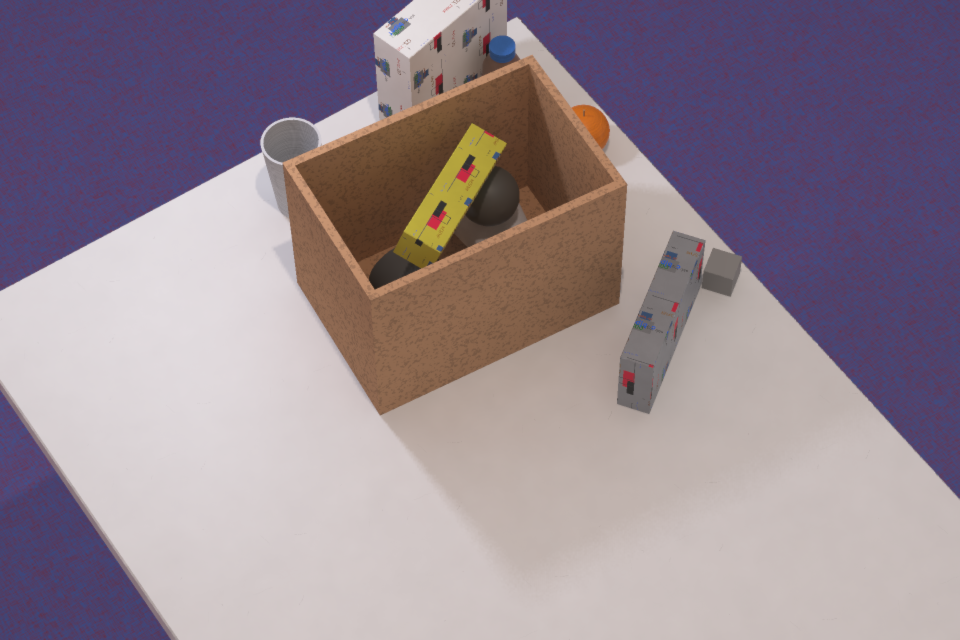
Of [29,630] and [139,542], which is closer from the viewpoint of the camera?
[139,542]

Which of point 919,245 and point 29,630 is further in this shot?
point 919,245

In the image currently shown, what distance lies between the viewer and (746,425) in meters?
2.65

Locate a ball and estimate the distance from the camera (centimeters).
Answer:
(495, 199), 264.8 centimeters

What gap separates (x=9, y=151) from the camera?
3928 millimetres

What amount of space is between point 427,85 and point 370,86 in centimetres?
123.4

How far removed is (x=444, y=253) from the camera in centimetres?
277.7

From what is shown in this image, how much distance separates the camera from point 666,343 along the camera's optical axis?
2621 millimetres

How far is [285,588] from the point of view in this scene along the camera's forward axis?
2545 mm

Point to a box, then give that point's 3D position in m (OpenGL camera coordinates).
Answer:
(450, 197), at (-0.031, 0.127, -2.565)

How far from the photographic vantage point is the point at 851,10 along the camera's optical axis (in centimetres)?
407.7

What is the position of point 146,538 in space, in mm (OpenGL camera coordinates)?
(-349, -229, -2579)

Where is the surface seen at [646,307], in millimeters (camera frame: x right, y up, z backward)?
(177, 13, -2624)

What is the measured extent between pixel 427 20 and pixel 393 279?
0.30 metres

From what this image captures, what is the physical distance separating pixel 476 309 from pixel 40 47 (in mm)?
1678

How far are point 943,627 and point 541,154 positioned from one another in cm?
67.8

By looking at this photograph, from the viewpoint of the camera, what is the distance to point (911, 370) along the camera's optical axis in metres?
3.68

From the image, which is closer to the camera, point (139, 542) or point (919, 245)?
point (139, 542)

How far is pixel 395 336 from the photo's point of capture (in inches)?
100.56
